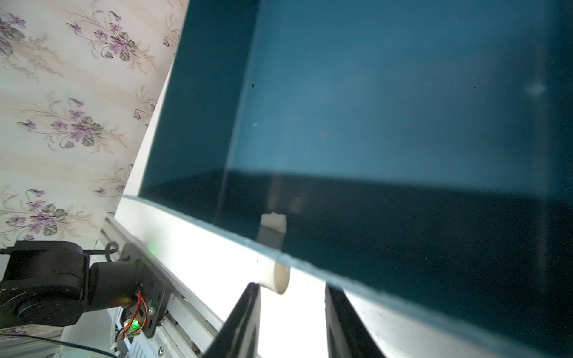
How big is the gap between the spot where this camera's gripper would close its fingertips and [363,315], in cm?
8.7

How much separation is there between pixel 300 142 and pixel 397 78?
5.6cm

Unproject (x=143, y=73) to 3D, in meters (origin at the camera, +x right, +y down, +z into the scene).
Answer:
(-0.413, -0.277, 0.573)

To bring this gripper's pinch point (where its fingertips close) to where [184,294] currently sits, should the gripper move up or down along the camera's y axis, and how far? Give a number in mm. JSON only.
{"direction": "down", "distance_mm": 97}

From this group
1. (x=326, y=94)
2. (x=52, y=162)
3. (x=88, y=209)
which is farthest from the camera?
(x=88, y=209)

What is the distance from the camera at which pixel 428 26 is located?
8.8cm

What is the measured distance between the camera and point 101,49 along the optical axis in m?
0.501

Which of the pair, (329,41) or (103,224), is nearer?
(329,41)

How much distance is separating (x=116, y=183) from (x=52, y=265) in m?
0.365

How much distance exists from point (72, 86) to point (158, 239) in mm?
426

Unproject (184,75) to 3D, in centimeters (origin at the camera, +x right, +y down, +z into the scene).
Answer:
(-6.9, -6.4, 13.4)

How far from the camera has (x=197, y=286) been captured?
26.3 centimetres

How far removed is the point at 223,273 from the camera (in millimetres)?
242

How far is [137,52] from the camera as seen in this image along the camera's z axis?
55.8 cm

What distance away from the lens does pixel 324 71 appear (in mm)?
114

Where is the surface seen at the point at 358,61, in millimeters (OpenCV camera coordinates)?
(36, -55, 102)

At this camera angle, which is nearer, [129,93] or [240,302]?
[240,302]

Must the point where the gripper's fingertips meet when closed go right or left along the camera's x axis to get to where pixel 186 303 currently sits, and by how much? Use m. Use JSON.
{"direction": "left", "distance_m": 0.136}

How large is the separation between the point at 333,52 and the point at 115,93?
0.653 meters

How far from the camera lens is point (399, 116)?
86mm

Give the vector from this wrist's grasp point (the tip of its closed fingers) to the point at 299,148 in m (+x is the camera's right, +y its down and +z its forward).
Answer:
(0.007, -0.067, 0.026)

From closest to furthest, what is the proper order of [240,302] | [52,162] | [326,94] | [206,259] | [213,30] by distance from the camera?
[240,302] → [326,94] → [213,30] → [206,259] → [52,162]

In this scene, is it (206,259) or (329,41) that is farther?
(206,259)

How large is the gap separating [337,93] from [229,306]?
0.230 metres

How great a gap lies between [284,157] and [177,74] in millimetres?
87

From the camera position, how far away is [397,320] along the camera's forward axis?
0.135m

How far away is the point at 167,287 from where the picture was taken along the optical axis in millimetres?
287
